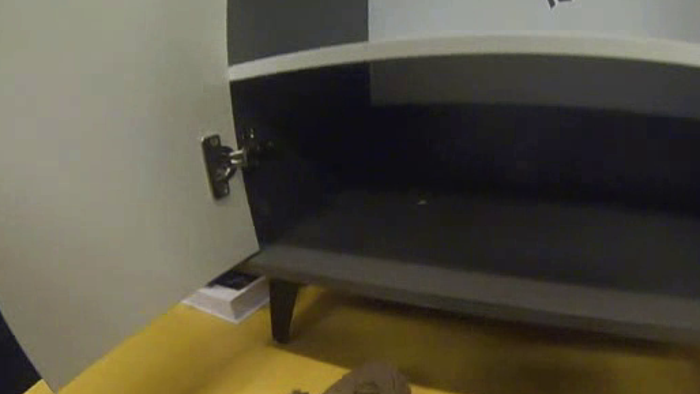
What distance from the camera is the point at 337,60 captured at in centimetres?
30.7

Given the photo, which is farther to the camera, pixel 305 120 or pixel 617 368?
pixel 305 120

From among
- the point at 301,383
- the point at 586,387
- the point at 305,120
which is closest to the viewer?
the point at 586,387

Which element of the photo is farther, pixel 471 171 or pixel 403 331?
pixel 471 171

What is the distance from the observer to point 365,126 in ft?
1.994

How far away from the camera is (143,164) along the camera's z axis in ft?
1.079

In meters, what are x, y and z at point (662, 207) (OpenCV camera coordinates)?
(0.341, 0.002, 0.390)

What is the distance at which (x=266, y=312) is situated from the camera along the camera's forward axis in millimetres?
511

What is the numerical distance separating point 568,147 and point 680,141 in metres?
0.138

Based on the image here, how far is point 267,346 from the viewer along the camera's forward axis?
442mm

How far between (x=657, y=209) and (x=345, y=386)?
0.386 metres

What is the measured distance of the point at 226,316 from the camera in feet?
1.671

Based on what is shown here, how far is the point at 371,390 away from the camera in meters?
0.259

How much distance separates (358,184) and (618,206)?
0.331 metres

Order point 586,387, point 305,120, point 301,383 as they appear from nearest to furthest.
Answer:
point 586,387 < point 301,383 < point 305,120

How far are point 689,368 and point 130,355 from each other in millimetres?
626

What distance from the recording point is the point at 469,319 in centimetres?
42.3

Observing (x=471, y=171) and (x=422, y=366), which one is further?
(x=471, y=171)

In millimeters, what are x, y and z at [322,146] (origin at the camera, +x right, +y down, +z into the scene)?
(-35, -68, 519)

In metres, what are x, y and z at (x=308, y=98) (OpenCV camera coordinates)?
(-0.053, -0.126, 0.484)

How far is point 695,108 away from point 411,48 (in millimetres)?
354

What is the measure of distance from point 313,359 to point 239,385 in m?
0.084

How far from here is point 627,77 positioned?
1.346 feet
